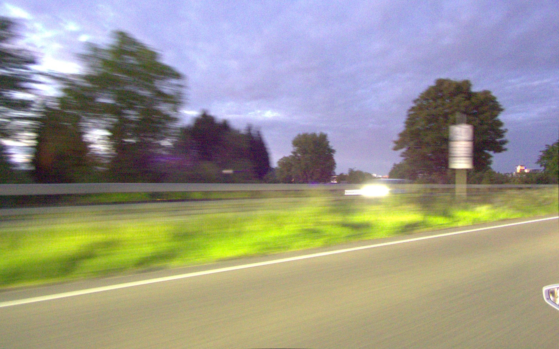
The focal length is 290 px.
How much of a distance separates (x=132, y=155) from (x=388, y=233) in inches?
733

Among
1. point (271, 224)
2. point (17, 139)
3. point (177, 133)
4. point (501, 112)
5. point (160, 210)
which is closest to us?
point (160, 210)

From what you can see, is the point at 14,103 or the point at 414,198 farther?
the point at 14,103

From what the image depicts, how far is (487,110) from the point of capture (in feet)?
104

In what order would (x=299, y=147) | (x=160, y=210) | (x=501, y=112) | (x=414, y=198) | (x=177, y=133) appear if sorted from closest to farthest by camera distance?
(x=160, y=210) → (x=414, y=198) → (x=177, y=133) → (x=501, y=112) → (x=299, y=147)

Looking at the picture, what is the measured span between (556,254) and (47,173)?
28.7 metres

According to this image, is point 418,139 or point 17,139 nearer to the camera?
point 17,139

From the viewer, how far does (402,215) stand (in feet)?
28.3

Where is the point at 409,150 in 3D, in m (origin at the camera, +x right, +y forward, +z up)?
(15.39, 34.49, 3.06)

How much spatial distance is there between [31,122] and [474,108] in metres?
40.1

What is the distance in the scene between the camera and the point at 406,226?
26.9 feet

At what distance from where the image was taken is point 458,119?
31.4m

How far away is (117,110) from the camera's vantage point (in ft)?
55.1

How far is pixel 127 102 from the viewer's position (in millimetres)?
16987

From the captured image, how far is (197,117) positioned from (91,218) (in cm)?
2285

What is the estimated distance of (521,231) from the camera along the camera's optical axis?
806cm

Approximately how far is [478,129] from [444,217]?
2807cm

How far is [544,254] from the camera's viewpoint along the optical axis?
18.9ft

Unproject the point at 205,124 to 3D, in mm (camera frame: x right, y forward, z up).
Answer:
(-7241, 27121, 4737)

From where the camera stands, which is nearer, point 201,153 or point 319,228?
point 319,228

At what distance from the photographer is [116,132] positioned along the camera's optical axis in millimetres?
16683

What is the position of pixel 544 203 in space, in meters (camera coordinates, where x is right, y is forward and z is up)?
(12.86, 14.05, -1.26)

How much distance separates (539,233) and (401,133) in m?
30.6
